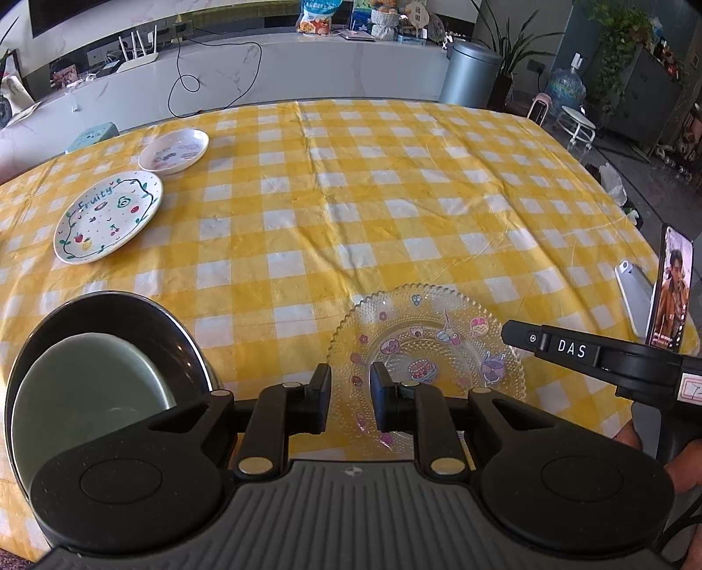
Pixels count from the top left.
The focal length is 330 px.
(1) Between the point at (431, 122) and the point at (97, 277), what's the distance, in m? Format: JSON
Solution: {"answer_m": 0.501}
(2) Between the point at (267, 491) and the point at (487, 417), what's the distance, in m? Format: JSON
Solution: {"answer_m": 0.058}
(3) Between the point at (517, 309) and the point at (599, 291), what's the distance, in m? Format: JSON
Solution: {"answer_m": 0.139}
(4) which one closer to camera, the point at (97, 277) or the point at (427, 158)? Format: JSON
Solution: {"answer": "point at (97, 277)"}
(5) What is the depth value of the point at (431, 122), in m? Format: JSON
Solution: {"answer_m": 0.462}
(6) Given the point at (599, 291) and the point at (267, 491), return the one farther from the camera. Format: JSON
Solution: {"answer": "point at (599, 291)"}
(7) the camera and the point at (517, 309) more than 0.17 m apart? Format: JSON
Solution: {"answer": true}
